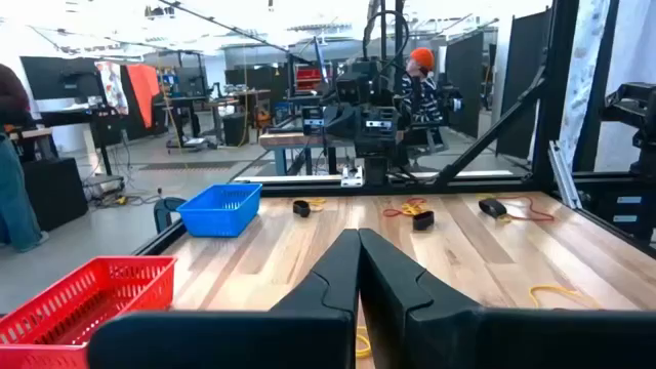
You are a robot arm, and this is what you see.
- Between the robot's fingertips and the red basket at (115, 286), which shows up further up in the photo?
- The robot's fingertips.
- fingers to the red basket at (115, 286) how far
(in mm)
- 430 mm.
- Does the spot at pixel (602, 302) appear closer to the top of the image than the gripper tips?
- No.
